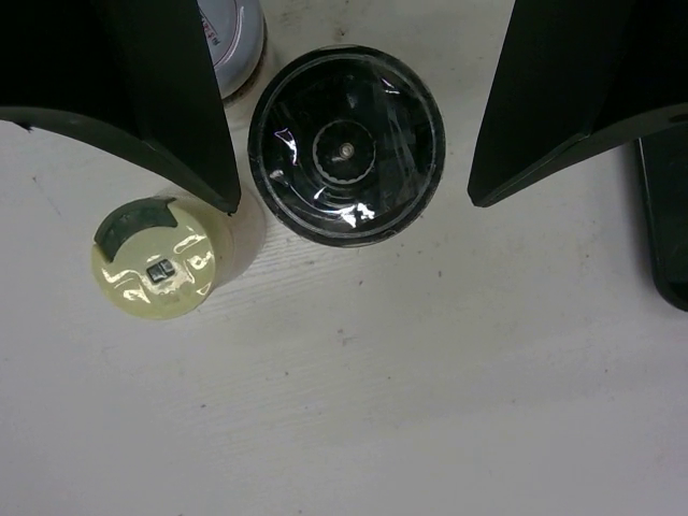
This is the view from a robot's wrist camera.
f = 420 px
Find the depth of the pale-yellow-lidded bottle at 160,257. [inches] 6
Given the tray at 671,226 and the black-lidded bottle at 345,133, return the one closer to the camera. black-lidded bottle
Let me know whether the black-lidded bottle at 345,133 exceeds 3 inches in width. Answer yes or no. No
